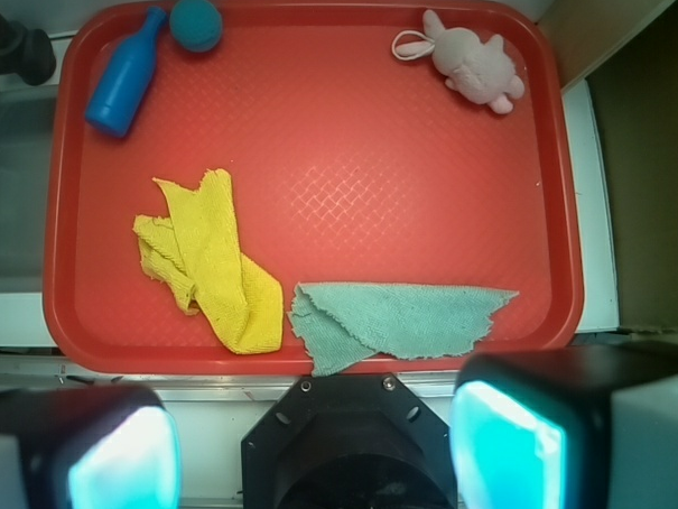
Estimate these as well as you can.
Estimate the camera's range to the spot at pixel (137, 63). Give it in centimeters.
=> Looks like 29.1 cm.
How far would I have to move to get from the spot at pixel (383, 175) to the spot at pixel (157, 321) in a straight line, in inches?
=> Best guess: 8.9 in.
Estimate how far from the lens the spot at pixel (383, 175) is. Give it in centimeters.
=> Roughly 31.6 cm.
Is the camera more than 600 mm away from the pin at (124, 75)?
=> Nope
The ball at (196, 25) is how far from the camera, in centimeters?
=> Approximately 29.3 cm.
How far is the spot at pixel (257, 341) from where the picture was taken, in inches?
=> It's 11.1 in away.
